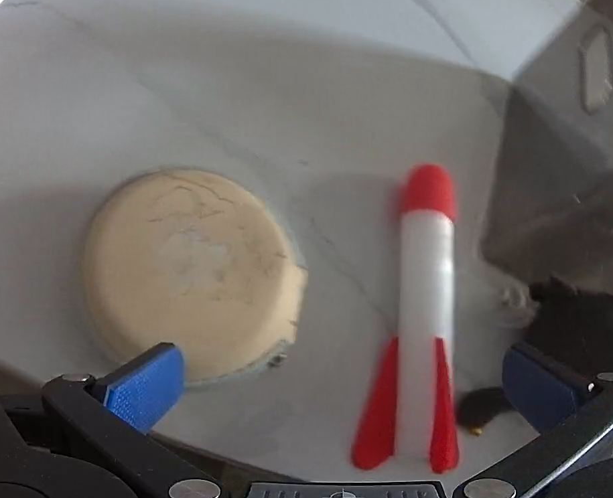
Which is farther out, the white marble table at pixel (220, 5) or the black plush at pixel (592, 326)?
A) the black plush B) the white marble table
B
Does the camera see the round cream pouch at pixel (190, 270) from a shorter distance than the toy rocket at pixel (425, 320)?
A) Yes B) No
A
Looking at this photo, is the spot at pixel (315, 335) farther from the camera than the spot at pixel (242, 289)?
A) Yes B) No
A
